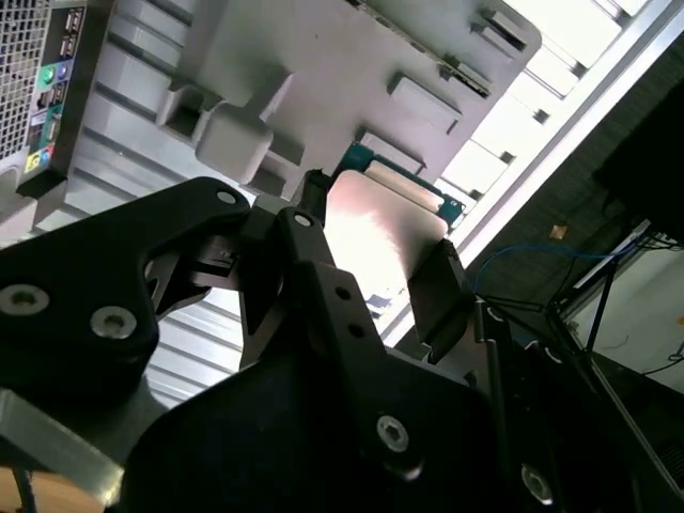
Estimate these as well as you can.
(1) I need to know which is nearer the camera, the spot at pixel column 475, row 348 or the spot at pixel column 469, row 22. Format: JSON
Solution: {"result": "spot at pixel column 475, row 348"}
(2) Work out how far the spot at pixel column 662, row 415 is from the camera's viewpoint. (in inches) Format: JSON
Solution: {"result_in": 60.3}
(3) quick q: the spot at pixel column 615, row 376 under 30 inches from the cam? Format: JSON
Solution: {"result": false}
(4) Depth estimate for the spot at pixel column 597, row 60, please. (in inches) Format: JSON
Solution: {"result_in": 12.1}
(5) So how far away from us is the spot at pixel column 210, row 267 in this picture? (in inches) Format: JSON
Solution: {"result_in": 4.2}
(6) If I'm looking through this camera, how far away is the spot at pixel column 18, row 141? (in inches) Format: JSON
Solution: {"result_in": 11.0}
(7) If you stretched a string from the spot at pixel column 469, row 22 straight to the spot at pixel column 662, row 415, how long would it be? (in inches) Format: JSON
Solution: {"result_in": 71.4}
